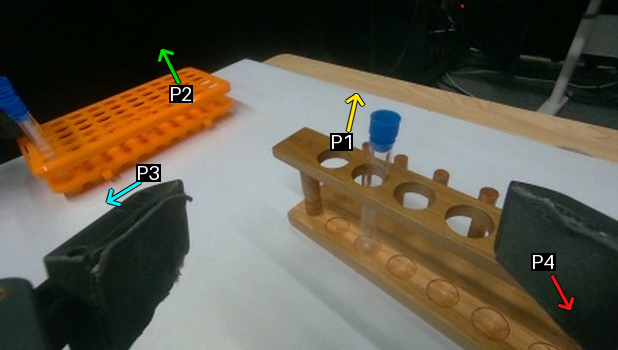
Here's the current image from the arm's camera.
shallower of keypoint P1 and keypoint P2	Keypoint P1
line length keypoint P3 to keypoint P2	858 millimetres
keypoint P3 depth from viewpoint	343 millimetres
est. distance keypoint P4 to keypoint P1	418 millimetres
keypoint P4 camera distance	67 millimetres
